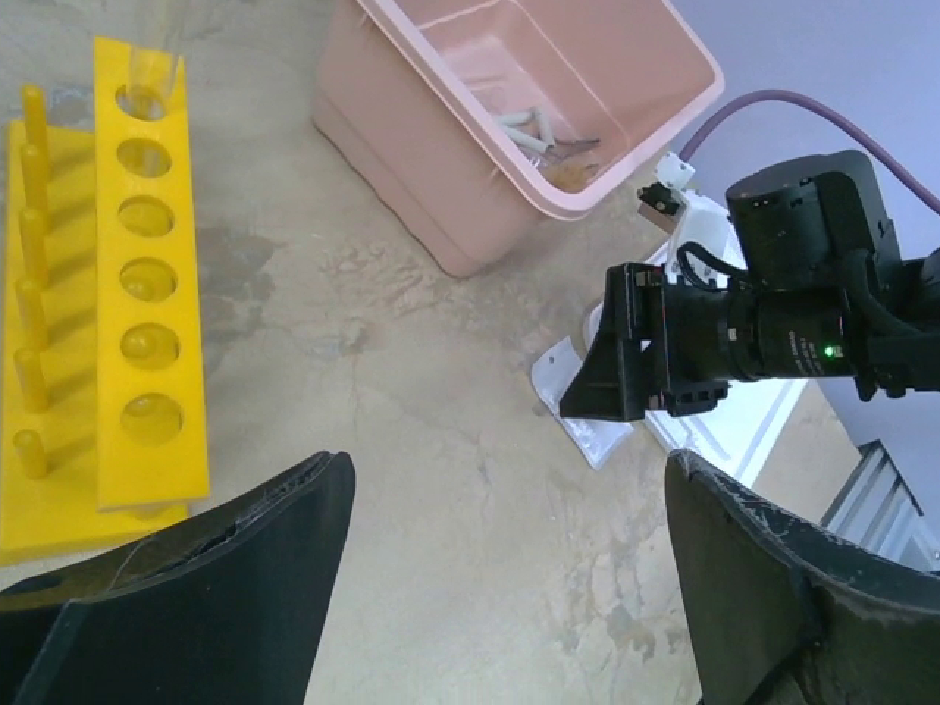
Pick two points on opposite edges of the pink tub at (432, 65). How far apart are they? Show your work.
True size: about 24.3 cm
Edge pixels: (329, 138), (670, 138)
Apparent size = 670 - 329 = 341 px
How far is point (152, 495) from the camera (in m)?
0.245
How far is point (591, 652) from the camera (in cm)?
43.3
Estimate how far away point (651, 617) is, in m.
0.472
